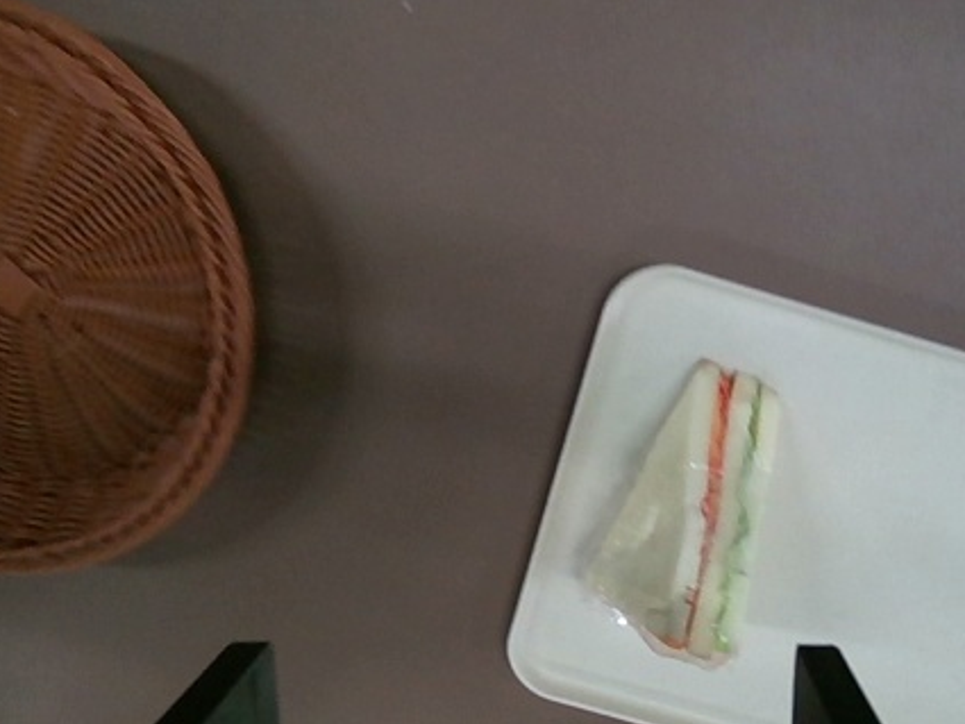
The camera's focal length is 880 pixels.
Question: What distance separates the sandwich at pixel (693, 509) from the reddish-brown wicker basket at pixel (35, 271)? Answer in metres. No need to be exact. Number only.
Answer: 0.37

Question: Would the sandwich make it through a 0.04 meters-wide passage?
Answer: no

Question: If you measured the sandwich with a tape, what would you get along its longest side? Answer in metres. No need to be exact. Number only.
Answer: 0.16

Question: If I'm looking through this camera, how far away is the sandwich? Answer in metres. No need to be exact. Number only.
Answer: 0.47

